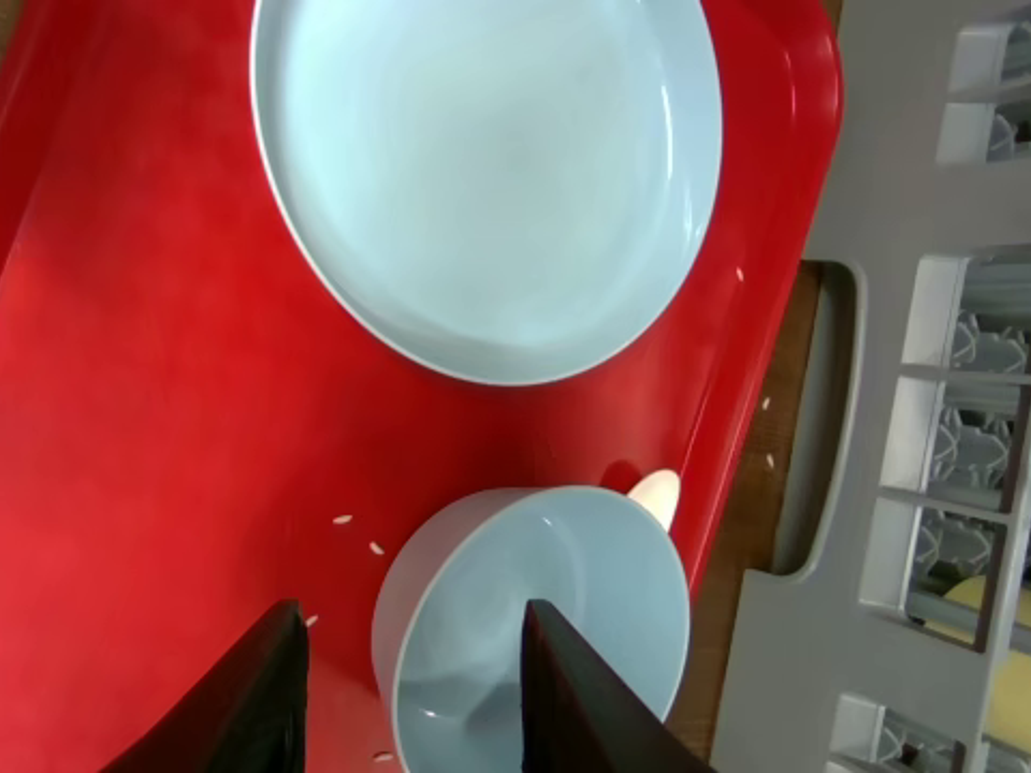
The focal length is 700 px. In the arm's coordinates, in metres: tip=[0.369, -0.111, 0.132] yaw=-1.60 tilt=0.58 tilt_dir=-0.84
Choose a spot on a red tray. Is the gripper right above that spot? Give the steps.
Red tray: at (144, 409)
Spot straight below the gripper: (227, 464)
Error right in the image ≈ -0.025 m
Error up in the image ≈ 0.018 m
Image right, in the arm's axes = (cos(yaw), sin(yaw)) = (cos(-1.60), sin(-1.60)) = (-0.029, -1.000)
Image up, in the arm's axes = (-sin(yaw), cos(yaw)) = (1.000, -0.029)
Move = error right × image right + error up × image up = -0.025 × (-0.029, -1.000) + 0.018 × (1.000, -0.029) = (0.019, 0.024) m
Target = tip + move = (0.369, -0.111) + (0.019, 0.024) = (0.388, -0.087) m
Distance to move = √(0.019² + 0.024²) = 0.031 m
Lined up (within 0.02 m)? 0.031 ≥ 0.02, so no
